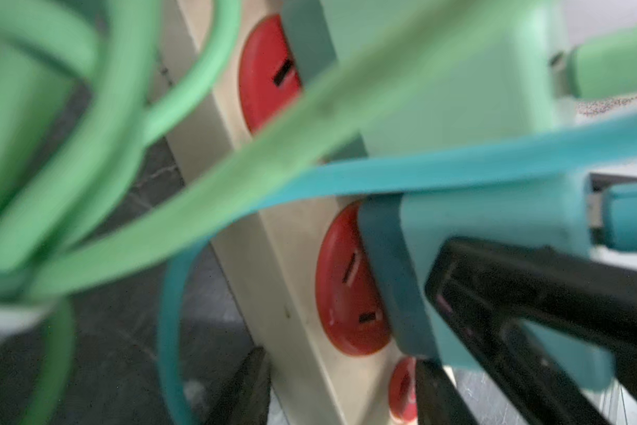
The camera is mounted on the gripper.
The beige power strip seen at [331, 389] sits 1.0 centimetres from the gripper's fingertips.
